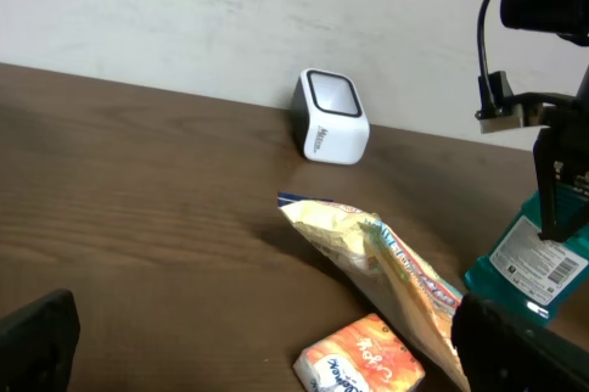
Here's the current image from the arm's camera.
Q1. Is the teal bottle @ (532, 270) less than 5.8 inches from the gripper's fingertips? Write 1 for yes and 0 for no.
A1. 0

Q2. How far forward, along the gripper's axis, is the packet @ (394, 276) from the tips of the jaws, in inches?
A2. 5.9 inches from the fingertips.

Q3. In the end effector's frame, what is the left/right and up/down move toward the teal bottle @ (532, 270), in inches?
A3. It's 9.0 inches right and 5.9 inches down in the gripper's frame.

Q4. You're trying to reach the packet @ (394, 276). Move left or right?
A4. I'd say right.

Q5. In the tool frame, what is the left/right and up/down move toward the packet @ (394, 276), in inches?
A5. The sideways and vertical offset from the gripper's axis to the packet @ (394, 276) is 3.7 inches right and 4.6 inches down.

